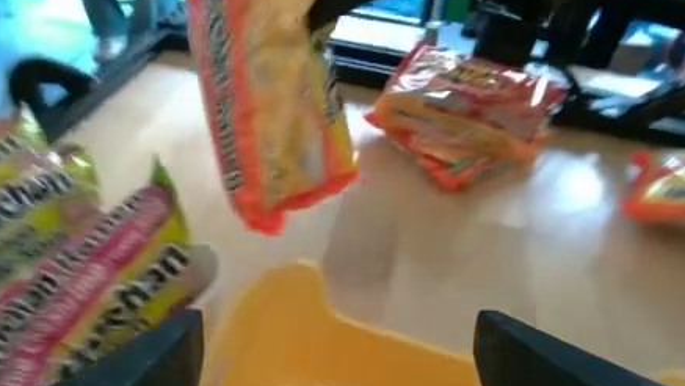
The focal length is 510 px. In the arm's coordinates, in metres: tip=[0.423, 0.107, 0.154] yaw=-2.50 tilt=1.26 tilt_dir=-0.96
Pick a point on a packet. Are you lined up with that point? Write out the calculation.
Packet: pixel (271, 96)
Where the gripper would land if lowered straight down: below the picture
Offset right in the picture ≈ -0.017 m
Offset up in the picture ≈ 0.146 m
Picture right, in the arm's axes = (cos(yaw), sin(yaw)) = (cos(-2.50), sin(-2.50)) = (-0.801, -0.598)
Picture up, in the arm's axes = (-sin(yaw), cos(yaw)) = (0.598, -0.801)
Move = offset right × picture right + offset up × picture up = -0.017 × (-0.801, -0.598) + 0.146 × (0.598, -0.801) = (0.101, -0.107) m
Goal = tip + move = (0.423, 0.107) + (0.101, -0.107) = (0.524, 0.000) m
Length of the move = √(0.101² + (-0.107)²) = 0.147 m
Lined up (within 0.02 m)? 0.147 ≥ 0.02, so no
